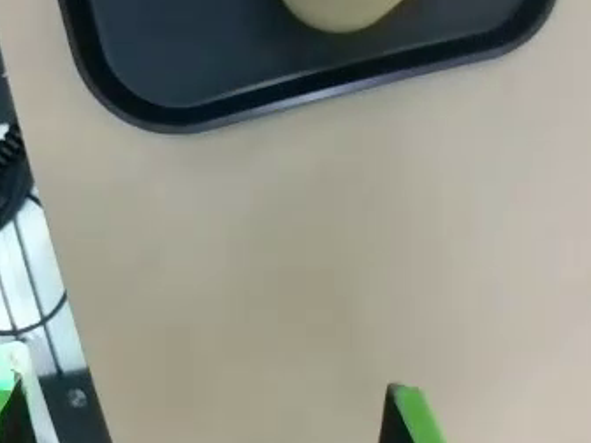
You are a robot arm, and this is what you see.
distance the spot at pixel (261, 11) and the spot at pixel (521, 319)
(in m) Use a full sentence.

Taking depth into account, the spot at pixel (261, 11) and the spot at pixel (521, 319) are 0.217 metres apart.

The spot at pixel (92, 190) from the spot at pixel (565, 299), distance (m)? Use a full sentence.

The direct distance between the spot at pixel (92, 190) and the spot at pixel (565, 299) works out to 0.271 metres.

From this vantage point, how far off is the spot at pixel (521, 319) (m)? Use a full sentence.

The distance between the lens and the spot at pixel (521, 319) is 0.340 metres.

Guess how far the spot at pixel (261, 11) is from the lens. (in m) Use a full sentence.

From where the picture was taken, the spot at pixel (261, 11) is about 0.314 metres away.

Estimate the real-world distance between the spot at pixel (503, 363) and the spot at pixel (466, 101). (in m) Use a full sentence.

Measured in 3D, the distance from the spot at pixel (503, 363) to the spot at pixel (466, 101) is 0.146 metres.

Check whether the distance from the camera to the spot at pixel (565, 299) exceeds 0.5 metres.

No.

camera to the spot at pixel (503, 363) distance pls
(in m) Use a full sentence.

The depth of the spot at pixel (503, 363) is 0.344 metres.

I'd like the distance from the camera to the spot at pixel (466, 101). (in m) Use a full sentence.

The camera is separated from the spot at pixel (466, 101) by 0.324 metres.

